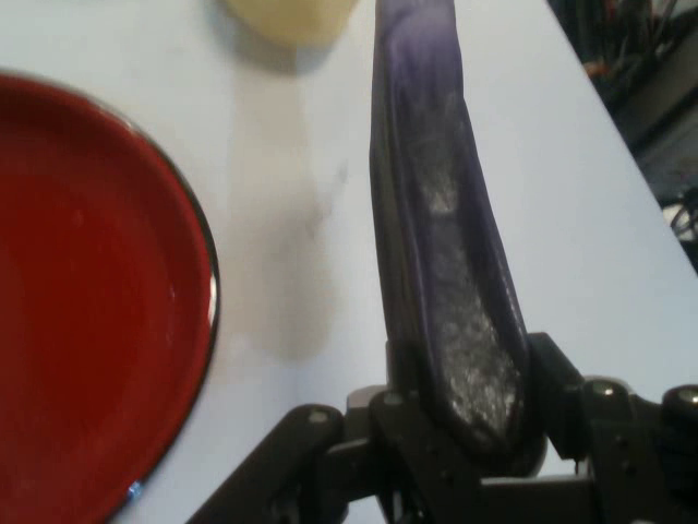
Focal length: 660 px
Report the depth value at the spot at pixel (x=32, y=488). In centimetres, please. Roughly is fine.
I'd estimate 29 cm.
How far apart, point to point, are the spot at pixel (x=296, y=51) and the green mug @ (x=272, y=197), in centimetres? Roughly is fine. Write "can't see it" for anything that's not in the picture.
can't see it
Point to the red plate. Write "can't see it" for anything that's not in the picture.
(x=87, y=306)
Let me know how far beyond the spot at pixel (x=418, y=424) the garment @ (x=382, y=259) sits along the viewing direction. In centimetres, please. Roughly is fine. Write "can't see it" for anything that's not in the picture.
can't see it
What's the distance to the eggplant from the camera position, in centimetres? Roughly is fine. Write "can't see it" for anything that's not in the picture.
Its depth is about 18 cm.
